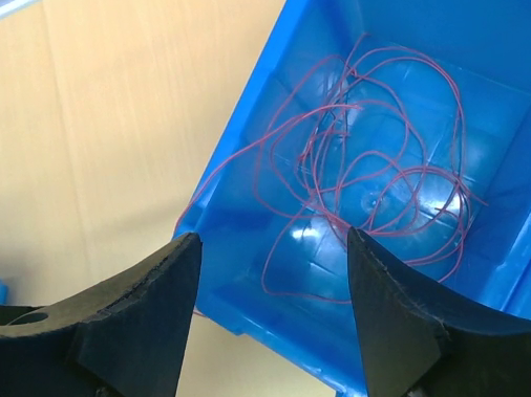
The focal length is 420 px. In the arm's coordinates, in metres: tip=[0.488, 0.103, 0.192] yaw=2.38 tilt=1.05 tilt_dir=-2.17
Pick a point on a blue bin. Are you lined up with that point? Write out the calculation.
Blue bin: pixel (524, 32)
Spot straight below the gripper: (342, 246)
Offset right in the image ≈ 0.110 m
Offset up in the image ≈ 0.105 m
Image right, in the arm's axes = (cos(yaw), sin(yaw)) = (cos(2.38), sin(2.38)) = (-0.724, 0.690)
Image up, in the arm's axes = (-sin(yaw), cos(yaw)) = (-0.690, -0.724)
Move = offset right * image right + offset up * image up = 0.110 * (-0.724, 0.690) + 0.105 * (-0.690, -0.724) = (-0.152, 0.000) m
Target = tip + move = (0.488, 0.103) + (-0.152, 0.000) = (0.336, 0.103) m
Length of the move = sqrt((-0.152)^2 + 0.000^2) = 0.152 m
Lined up (within 0.02 m)? 0.152 >= 0.02, so no
